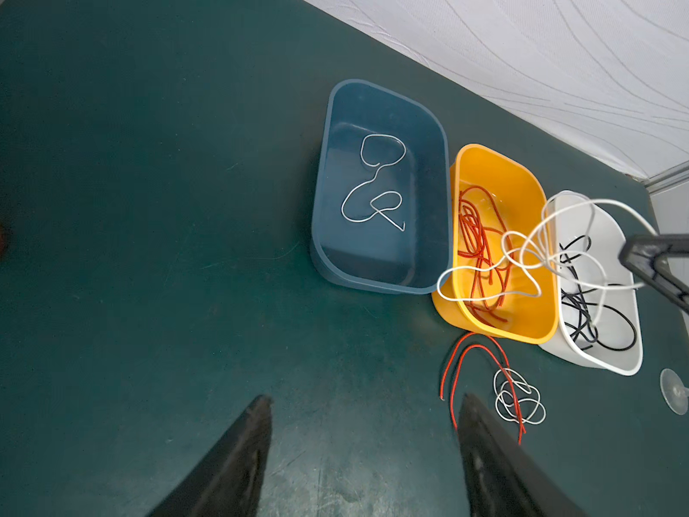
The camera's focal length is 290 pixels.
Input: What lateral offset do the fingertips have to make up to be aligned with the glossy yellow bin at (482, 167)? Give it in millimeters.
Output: 177 mm right.
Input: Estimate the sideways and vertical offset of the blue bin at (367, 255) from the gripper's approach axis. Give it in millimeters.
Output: 3 mm right; 79 mm down.
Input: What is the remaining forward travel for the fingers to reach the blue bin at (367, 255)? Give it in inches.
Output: 10.0 in.
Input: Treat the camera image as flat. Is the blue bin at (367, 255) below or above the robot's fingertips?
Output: Above.
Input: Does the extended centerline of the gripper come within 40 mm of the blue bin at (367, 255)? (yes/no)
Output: No.
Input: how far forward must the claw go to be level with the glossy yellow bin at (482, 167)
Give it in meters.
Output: 0.378 m.
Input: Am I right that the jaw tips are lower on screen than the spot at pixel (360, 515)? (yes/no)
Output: No.
